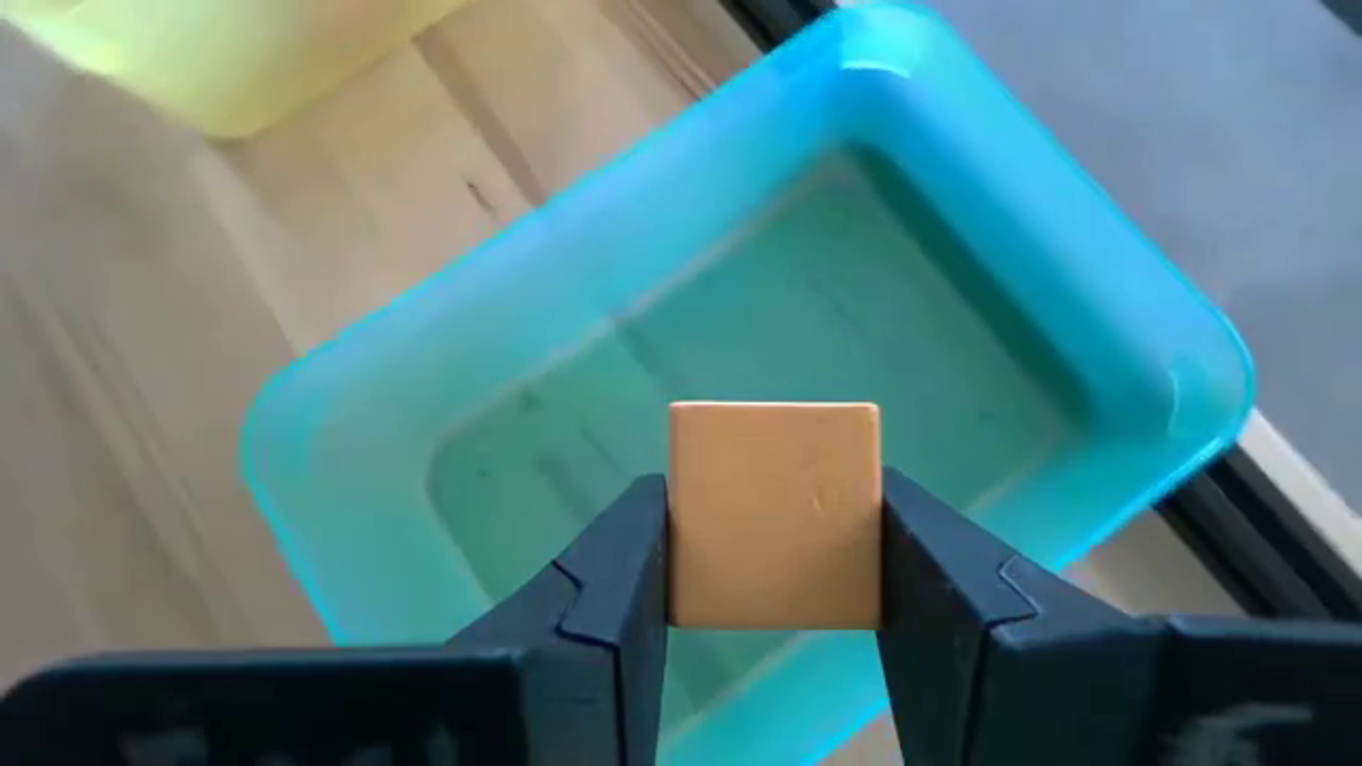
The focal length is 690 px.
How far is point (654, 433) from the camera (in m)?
0.211
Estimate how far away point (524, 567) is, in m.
0.203
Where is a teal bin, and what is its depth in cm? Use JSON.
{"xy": [848, 243], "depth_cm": 22.3}
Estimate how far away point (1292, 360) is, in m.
0.217
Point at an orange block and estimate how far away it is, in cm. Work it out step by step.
Position in the image: (773, 477)
Edges: (775, 403), (775, 626)
Size in the image = 626 − 403 = 223 px
True size ≈ 3.0 cm
Depth = focal length × true size ÷ size in the image = 690 × 3.0 ÷ 223 = 9.3 cm
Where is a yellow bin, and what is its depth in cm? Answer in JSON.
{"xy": [228, 60], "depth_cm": 20.4}
